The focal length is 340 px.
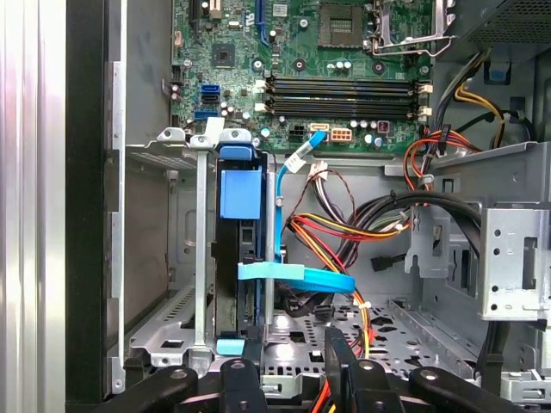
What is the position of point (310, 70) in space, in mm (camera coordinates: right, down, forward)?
(33, -133, 319)

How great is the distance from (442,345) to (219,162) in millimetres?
186

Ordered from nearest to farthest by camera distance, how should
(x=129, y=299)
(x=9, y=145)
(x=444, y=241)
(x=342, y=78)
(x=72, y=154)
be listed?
(x=72, y=154) < (x=129, y=299) < (x=444, y=241) < (x=342, y=78) < (x=9, y=145)

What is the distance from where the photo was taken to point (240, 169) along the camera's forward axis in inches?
7.32

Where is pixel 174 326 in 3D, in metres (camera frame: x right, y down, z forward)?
(-0.066, 0.075, 0.221)

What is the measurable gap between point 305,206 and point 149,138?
0.154 m

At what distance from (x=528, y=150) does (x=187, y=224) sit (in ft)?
0.912

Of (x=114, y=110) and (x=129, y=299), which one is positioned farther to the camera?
(x=129, y=299)

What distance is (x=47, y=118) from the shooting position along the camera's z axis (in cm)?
33.6

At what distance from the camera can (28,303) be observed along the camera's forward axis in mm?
342

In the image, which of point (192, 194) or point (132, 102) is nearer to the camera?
point (132, 102)

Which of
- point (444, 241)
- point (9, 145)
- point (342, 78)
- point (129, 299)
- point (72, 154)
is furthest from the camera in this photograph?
point (9, 145)

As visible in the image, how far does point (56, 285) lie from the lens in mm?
342

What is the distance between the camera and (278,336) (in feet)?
0.757

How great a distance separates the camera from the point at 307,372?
18.3 cm

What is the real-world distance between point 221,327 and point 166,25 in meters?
0.271

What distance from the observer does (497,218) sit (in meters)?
0.179

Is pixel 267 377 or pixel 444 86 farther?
pixel 444 86

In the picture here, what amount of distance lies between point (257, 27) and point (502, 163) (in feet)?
0.777

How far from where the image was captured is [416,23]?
0.318 metres

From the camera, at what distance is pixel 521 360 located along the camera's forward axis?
0.646 ft

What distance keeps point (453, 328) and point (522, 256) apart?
11.7 centimetres

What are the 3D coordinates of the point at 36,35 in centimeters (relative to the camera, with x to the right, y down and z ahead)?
(-23.6, -17.3, 33.2)
